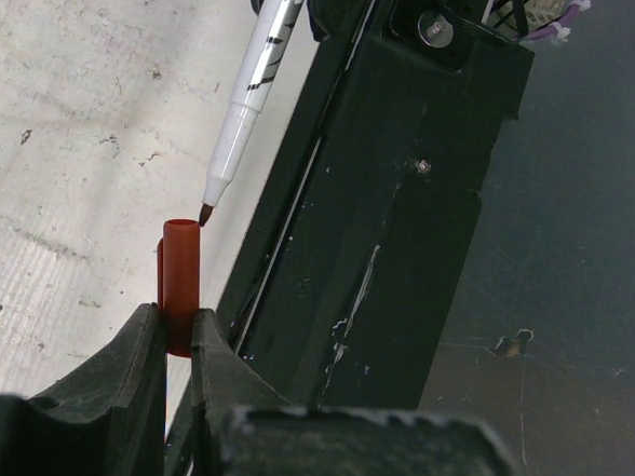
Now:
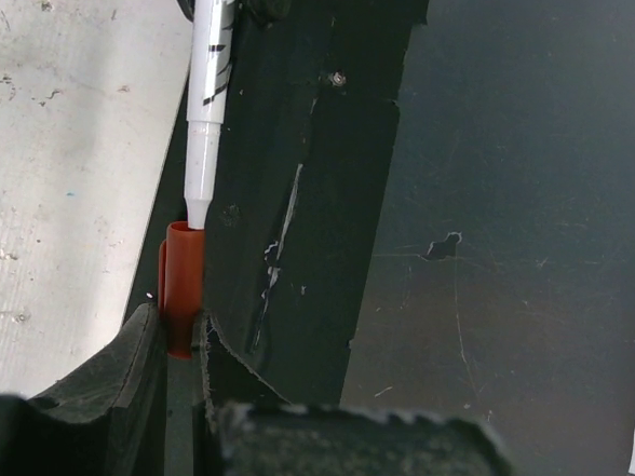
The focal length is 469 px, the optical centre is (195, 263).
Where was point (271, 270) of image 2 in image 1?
[337, 346]
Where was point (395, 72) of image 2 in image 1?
[481, 164]
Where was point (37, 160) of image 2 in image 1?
[130, 216]
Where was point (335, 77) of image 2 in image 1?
[421, 164]
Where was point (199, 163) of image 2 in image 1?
moved
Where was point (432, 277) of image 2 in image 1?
[498, 373]
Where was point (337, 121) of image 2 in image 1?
[418, 207]
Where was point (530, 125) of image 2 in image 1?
[617, 229]
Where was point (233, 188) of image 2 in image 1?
[310, 262]
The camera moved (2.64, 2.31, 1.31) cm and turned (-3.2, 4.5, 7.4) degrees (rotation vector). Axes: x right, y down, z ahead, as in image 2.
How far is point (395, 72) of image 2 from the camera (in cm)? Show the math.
Match in image 1: (481, 164)
Lens distortion: small
Corrected for the turn = (481, 164) rotated by (3.2, -4.5, -7.4) degrees = (421, 108)
Shift in y = 108 − 72 = 36 px
Pixels from centre = 108 − 263 = -155 px
Depth = (focal length × move down − pixels from centre × move ahead) / shift = (469 × 2.31 − (-155) × 1.31) / 36 = (1083.39 − (-203.05)) / 36 = 1286.44 / 36 = 35.7 cm
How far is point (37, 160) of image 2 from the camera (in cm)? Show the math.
Match in image 1: (130, 216)
Lens distortion: small
Corrected for the turn = (130, 216) rotated by (3.2, -4.5, -7.4) degrees = (84, 200)
Shift in x = 84 − 37 = 47 px
Pixels from centre = 84 − 195 = -111 px
Depth = (focal length × move right − pixels from centre × move ahead) / shift = (469 × 2.64 − (-111) × 1.31) / 47 = (1238.16 − (-145.41)) / 47 = 1383.57 / 47 = 29.4 cm
